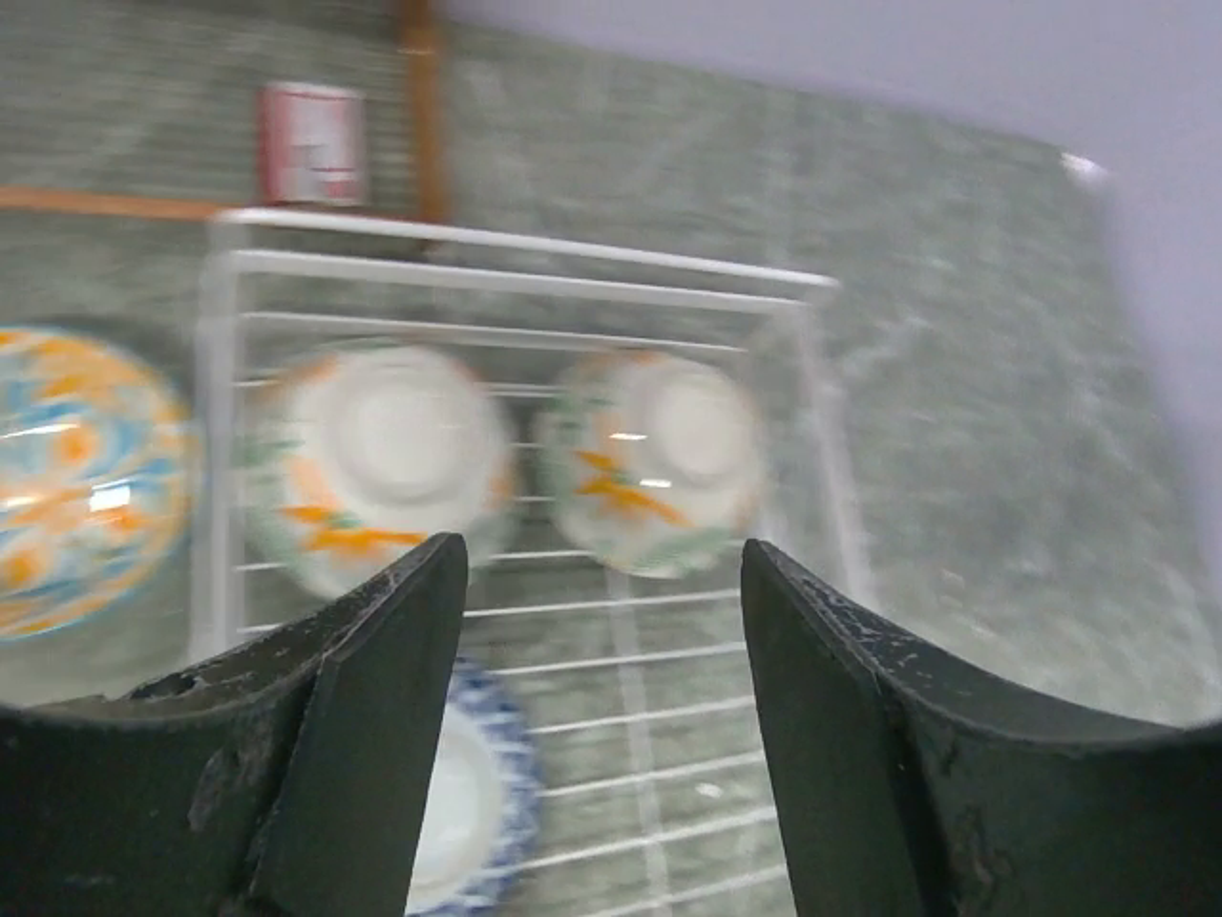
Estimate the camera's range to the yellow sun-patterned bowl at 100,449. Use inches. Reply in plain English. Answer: From where the picture was taken, the yellow sun-patterned bowl at 100,449 is about 12.7 in away.
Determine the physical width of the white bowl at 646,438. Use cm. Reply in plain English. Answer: The white bowl at 646,438 is approximately 10.3 cm in width.
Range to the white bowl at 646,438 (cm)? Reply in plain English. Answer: Along the camera's viewing axis, the white bowl at 646,438 is 33.1 cm out.
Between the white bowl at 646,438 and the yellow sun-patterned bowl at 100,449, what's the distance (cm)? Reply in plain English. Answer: A string stretched from the white bowl at 646,438 to the yellow sun-patterned bowl at 100,449 would measure 23.9 cm.
